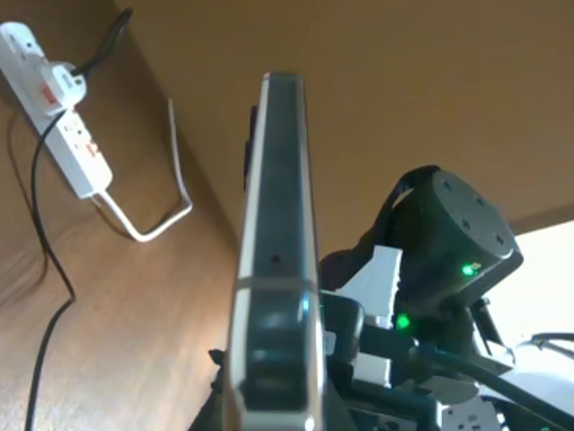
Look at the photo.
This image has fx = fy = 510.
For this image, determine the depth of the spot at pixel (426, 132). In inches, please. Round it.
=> Somewhere near 36 in.
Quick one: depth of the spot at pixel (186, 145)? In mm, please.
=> That's 982 mm.
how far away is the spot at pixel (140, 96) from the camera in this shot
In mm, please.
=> 868 mm, roughly.
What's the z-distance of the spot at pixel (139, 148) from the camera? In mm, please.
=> It's about 794 mm away.
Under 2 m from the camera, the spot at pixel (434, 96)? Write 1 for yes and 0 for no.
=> 1
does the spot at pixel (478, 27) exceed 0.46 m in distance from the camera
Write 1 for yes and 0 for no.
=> 1
